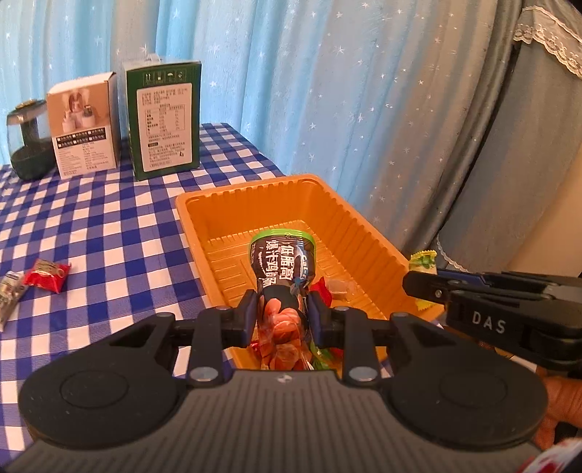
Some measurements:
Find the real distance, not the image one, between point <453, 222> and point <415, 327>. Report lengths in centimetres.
118.5 centimetres
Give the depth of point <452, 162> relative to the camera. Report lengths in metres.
0.965 metres
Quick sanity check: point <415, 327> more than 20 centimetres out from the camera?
No
